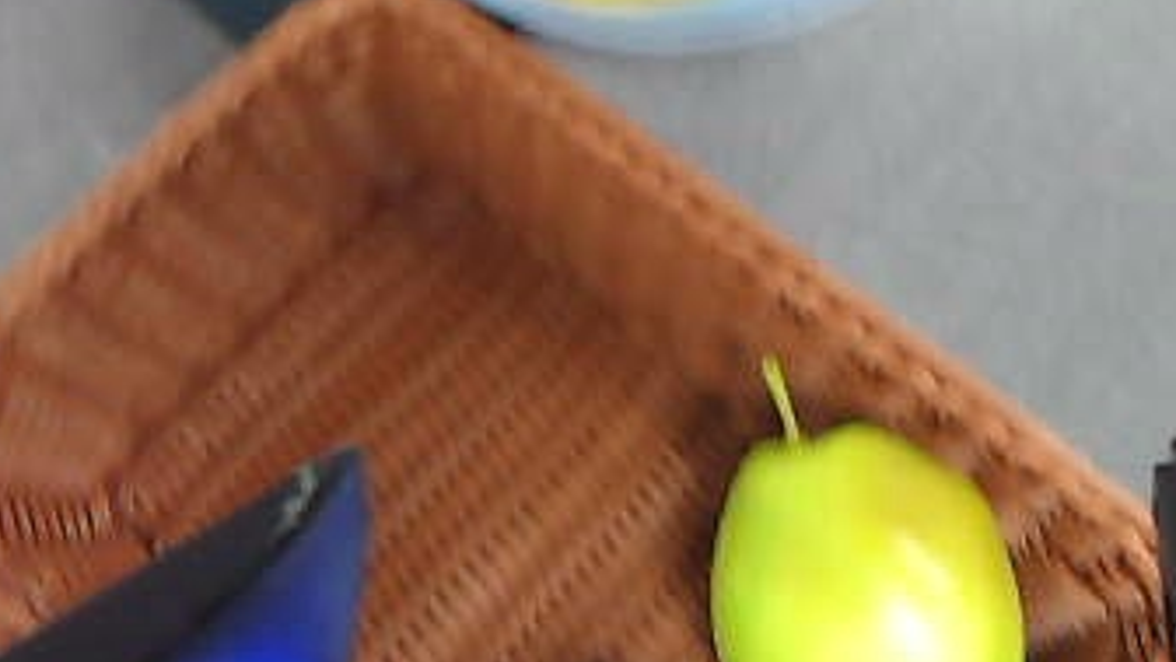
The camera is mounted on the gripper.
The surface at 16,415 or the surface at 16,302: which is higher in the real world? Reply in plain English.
Of the surface at 16,415 and the surface at 16,302, the surface at 16,302 is higher.
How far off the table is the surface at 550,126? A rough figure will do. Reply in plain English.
Relative to the table, the height of the surface at 550,126 is 6 centimeters.
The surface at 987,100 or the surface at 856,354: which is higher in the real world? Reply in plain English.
Of the surface at 987,100 and the surface at 856,354, the surface at 856,354 is higher.
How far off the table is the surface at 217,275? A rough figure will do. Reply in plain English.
The surface at 217,275 is 3 centimeters above the table.
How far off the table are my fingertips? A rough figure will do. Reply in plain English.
The fingertips are 31 centimeters off the table.
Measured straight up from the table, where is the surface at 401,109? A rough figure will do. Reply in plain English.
Measured up from the table, the surface at 401,109 is at 3 centimeters.
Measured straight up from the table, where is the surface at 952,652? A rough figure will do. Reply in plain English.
The surface at 952,652 is 7 centimeters above the table.
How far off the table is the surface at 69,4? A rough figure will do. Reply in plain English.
Relative to the table, the height of the surface at 69,4 is 0 centimeters.
